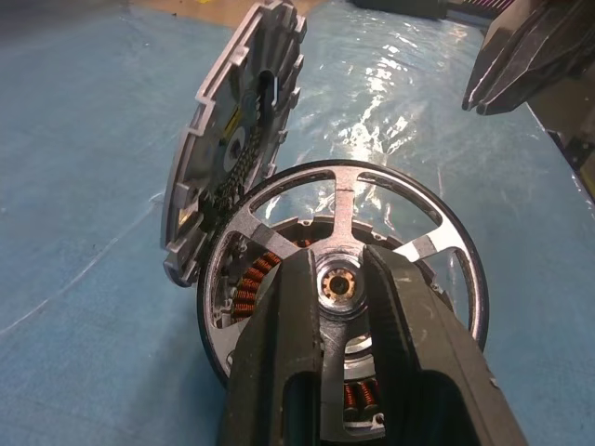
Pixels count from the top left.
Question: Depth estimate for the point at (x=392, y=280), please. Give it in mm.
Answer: 78

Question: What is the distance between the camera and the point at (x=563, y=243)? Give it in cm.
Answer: 23.2

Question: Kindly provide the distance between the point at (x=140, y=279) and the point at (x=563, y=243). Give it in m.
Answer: 0.253

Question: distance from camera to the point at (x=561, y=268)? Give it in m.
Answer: 0.214

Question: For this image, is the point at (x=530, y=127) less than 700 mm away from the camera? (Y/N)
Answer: Y

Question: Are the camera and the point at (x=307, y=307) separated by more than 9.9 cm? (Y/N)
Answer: N

